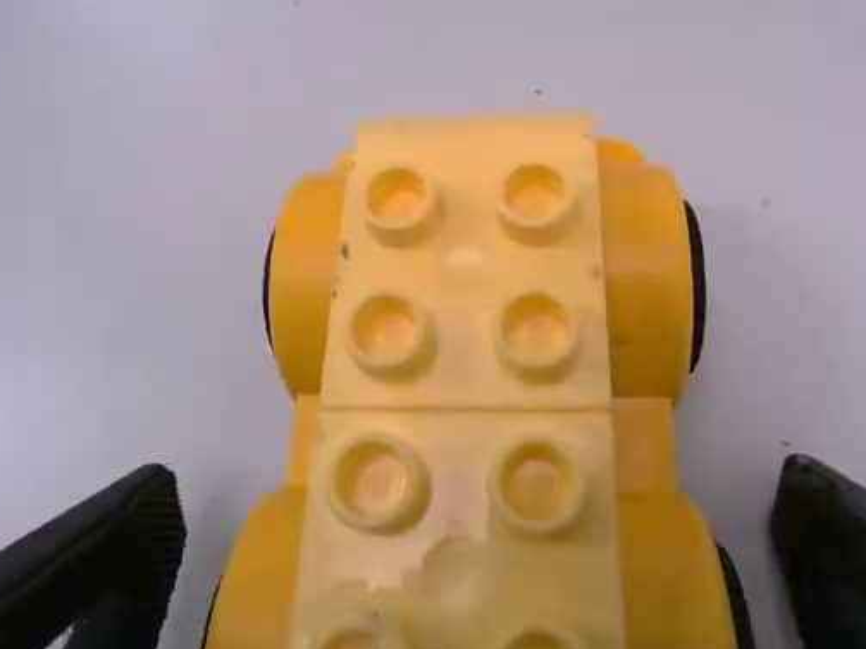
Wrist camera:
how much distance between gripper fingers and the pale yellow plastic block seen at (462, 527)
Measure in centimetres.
The gap is 3.3 cm.
